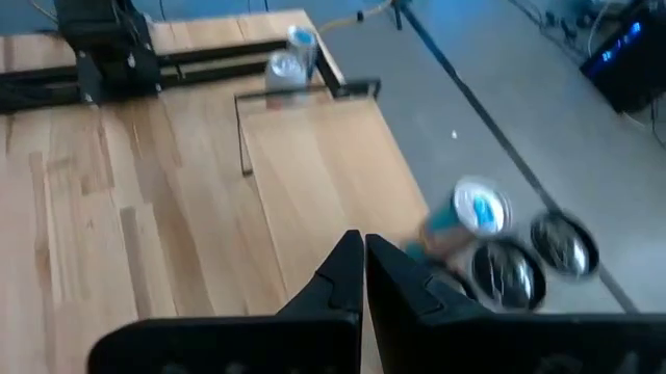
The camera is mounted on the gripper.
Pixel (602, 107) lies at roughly 2.26m from the camera.
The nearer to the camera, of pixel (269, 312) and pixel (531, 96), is pixel (269, 312).
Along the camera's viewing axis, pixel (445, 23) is 2.40m out.
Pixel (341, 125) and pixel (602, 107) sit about 2.56m from each other.
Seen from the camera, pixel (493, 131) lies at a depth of 1.94m.
